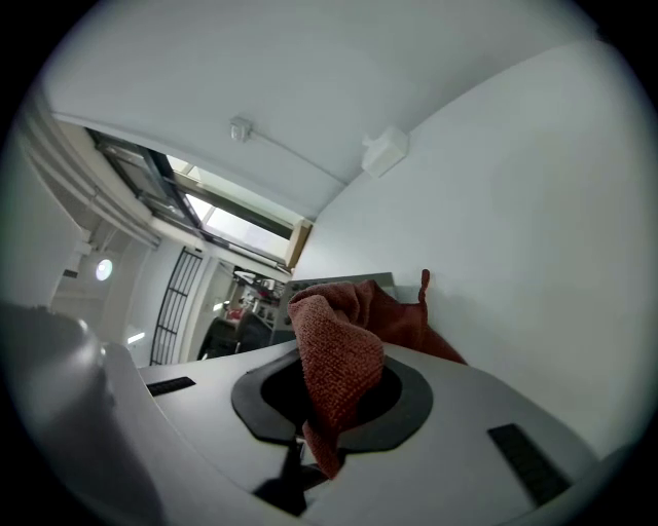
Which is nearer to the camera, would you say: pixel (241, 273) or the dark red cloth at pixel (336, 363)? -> the dark red cloth at pixel (336, 363)
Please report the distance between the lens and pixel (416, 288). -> 0.16 m
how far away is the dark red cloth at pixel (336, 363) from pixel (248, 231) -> 3.04 m
